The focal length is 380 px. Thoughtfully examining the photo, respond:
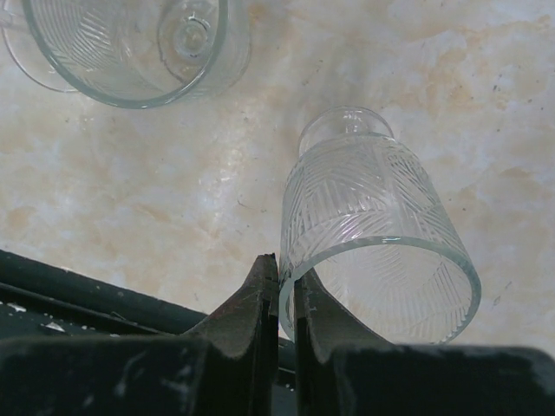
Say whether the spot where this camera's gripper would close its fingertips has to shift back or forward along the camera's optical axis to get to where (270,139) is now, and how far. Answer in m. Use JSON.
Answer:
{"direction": "forward", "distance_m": 0.099}

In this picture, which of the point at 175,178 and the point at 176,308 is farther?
the point at 176,308

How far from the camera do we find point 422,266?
13.9cm

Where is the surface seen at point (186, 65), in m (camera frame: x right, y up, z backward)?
(-0.057, 0.089, -0.237)

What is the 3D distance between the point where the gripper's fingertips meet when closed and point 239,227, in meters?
0.121

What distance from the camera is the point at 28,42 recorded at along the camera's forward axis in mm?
238

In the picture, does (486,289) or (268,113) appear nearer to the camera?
(268,113)

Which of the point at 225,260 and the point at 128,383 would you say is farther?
the point at 225,260

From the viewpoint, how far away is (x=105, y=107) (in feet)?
0.810

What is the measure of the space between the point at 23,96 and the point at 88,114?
0.136 ft

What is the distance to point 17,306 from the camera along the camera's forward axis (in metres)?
0.291

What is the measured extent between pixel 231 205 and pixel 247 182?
0.020 m

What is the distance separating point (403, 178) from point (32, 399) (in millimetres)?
126

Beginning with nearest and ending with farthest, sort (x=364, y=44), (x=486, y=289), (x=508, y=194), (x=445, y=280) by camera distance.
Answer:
1. (x=445, y=280)
2. (x=364, y=44)
3. (x=508, y=194)
4. (x=486, y=289)

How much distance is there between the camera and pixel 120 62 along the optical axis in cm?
23.9

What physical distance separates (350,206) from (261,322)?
54mm

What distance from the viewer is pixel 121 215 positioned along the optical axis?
26.8cm

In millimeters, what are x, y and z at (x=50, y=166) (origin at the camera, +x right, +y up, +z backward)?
(-153, 28, -260)

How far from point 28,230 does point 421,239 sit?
0.276m

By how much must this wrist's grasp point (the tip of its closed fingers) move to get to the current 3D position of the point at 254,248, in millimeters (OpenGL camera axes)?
(-20, -7, -121)

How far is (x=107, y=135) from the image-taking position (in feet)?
0.828

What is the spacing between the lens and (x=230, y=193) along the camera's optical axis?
10.22 inches

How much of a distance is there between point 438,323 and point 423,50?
0.563 ft

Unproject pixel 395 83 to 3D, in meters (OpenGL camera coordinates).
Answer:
(0.075, 0.079, -0.234)

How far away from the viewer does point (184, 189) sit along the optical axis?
260 millimetres

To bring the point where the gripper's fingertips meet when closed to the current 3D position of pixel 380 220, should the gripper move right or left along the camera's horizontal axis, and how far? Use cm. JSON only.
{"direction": "right", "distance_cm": 2.8}

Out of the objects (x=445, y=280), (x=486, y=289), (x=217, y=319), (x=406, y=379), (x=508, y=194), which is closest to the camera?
(x=406, y=379)
